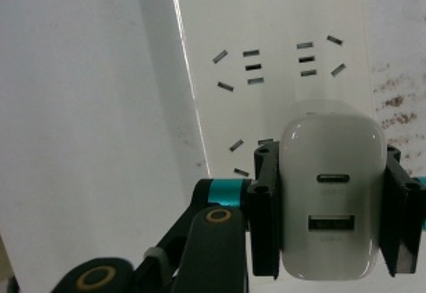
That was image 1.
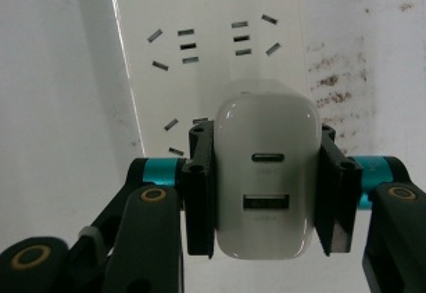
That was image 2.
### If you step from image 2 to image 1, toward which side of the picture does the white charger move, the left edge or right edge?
right edge

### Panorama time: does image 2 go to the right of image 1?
yes

